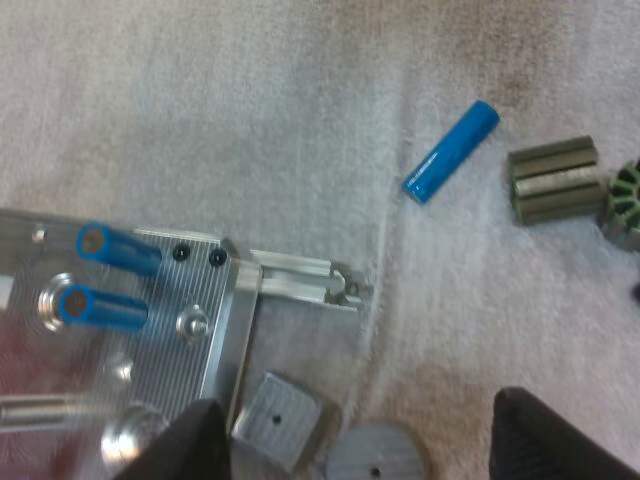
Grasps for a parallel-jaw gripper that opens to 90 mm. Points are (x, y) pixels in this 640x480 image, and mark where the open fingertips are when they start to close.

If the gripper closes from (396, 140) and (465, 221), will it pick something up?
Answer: Yes

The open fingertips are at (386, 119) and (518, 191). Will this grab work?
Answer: No

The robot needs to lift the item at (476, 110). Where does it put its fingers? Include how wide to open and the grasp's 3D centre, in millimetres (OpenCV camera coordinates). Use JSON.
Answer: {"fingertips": [[425, 135], [477, 176]], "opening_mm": 40, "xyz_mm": [69, -56, 354]}

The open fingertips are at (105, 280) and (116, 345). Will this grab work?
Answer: Yes

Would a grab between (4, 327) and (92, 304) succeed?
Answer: No

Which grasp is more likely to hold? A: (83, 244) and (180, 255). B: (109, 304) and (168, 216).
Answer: A

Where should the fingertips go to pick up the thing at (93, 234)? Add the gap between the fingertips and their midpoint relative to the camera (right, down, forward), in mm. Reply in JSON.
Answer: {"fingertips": [[94, 220], [178, 269]], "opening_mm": 59, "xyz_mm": [-103, -4, 318]}

